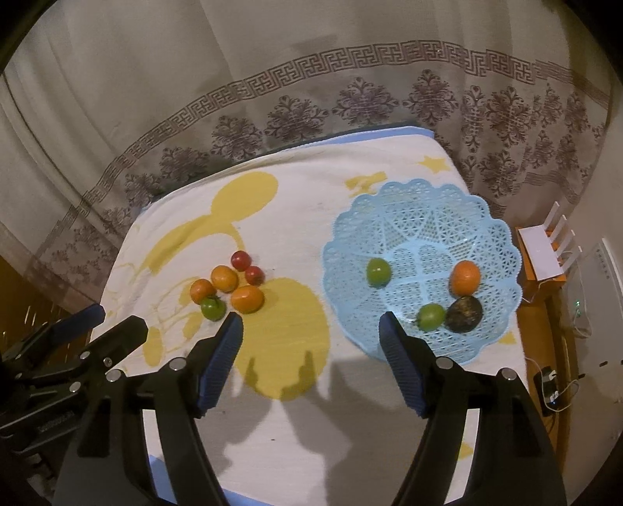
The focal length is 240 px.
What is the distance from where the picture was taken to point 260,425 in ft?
0.731

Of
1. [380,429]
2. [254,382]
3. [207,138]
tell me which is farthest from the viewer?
[207,138]

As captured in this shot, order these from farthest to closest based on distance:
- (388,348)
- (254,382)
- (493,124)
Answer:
(493,124), (254,382), (388,348)

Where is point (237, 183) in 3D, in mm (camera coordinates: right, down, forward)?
(-152, -151, 478)

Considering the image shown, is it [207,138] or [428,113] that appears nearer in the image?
[428,113]

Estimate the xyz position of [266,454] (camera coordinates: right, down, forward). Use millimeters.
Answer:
(-48, 228, 200)

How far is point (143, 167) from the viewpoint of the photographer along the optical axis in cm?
52.8

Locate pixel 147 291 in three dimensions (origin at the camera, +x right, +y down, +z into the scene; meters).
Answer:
(-0.318, 0.072, 0.391)

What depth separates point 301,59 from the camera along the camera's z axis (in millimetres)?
345

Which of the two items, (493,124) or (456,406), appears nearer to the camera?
(456,406)

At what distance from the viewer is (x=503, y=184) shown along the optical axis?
1.410 feet

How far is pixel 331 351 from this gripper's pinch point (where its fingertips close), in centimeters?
13.9

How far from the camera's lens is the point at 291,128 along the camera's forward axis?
48.6 centimetres

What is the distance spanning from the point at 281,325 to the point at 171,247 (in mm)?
302

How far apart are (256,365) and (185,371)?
21.7 centimetres

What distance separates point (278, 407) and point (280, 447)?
0.165ft

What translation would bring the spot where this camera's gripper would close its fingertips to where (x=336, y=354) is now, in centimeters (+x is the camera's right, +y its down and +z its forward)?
(2.9, 7.1, 11.5)

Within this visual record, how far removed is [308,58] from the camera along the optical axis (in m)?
0.345

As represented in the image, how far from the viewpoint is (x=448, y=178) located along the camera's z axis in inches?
12.14

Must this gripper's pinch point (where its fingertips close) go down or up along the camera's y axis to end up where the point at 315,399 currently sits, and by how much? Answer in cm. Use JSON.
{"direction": "down", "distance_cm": 11.9}

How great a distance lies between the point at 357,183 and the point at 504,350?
11.99 inches

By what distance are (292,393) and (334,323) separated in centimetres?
9.5

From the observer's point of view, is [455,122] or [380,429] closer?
[380,429]

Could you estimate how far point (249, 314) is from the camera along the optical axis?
12.07 inches

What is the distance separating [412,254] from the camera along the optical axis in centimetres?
27.0

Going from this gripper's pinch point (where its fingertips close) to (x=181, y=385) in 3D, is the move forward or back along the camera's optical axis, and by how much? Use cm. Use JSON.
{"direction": "back", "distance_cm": 6.4}

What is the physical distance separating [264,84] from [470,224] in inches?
17.08
